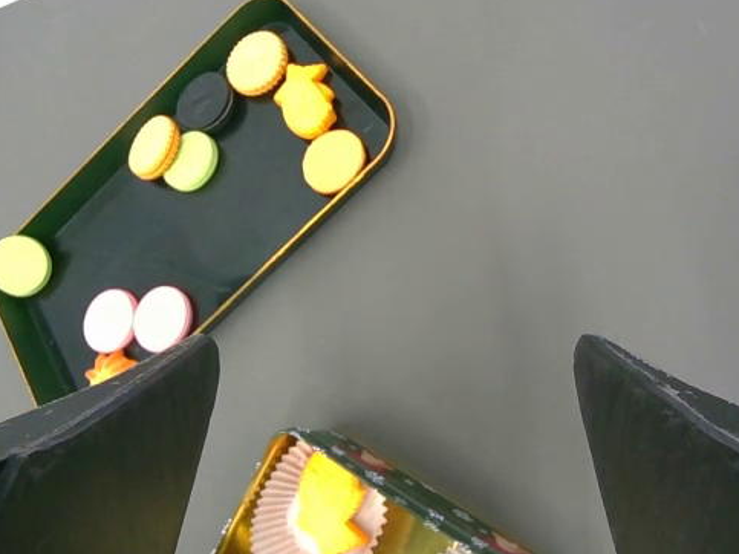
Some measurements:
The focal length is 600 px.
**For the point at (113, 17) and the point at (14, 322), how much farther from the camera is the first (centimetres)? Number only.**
7.0

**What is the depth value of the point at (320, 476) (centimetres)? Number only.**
32.6

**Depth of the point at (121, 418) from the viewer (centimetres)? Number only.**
10.2

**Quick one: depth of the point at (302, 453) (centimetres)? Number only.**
33.1

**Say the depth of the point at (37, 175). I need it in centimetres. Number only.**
51.9

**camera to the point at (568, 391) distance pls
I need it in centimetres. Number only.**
30.7

